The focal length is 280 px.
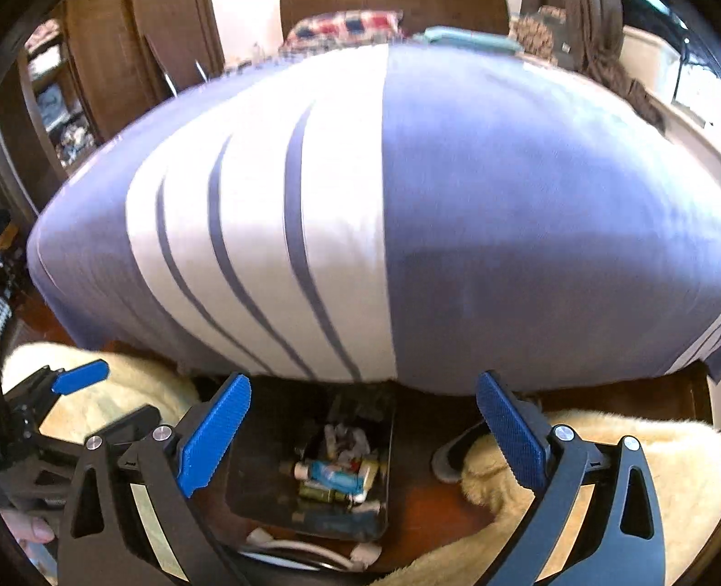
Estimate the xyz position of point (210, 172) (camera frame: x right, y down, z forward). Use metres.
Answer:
(-0.094, -0.076, 0.148)

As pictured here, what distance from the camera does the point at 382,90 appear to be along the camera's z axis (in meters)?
0.171

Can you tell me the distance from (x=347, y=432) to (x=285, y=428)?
0.114 meters

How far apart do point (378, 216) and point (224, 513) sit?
634 millimetres

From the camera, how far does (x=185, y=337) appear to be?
10.20 inches

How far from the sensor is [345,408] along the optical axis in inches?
19.46

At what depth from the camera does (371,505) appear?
0.386 m

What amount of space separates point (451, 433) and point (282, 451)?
304 millimetres

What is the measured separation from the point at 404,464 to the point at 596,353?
0.399 metres

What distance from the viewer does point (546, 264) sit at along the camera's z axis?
4.89 inches

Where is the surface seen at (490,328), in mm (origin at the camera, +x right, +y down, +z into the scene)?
(81, 22, 162)

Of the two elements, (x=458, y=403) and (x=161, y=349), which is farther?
(x=458, y=403)

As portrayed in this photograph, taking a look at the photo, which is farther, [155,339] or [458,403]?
[458,403]

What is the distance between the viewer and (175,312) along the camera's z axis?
0.214 m

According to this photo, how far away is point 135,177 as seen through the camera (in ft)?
0.564

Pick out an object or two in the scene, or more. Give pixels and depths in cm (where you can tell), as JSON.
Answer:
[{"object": "reddish-brown floor", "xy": [420, 504], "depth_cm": 38.3}, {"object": "dark bin", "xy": [269, 457], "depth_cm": 37.0}, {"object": "white cable", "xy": [312, 546]}, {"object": "grey slipper", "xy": [452, 450], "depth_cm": 42.2}, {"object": "trash", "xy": [335, 474], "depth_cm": 42.4}]

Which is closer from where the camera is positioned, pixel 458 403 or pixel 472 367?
pixel 472 367

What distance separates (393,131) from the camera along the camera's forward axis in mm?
134
